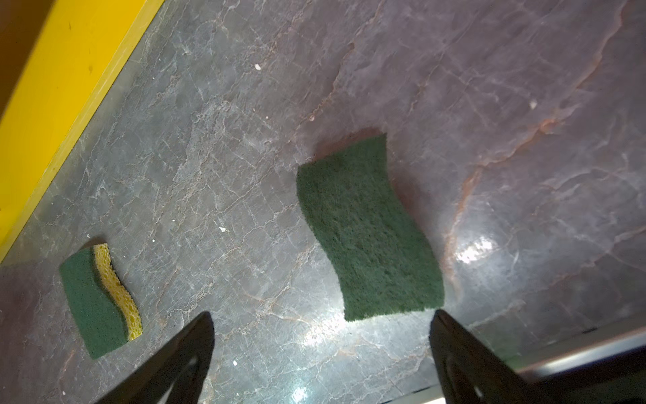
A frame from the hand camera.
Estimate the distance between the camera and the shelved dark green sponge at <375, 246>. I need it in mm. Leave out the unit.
152
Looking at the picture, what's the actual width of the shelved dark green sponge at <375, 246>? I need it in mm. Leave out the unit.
61
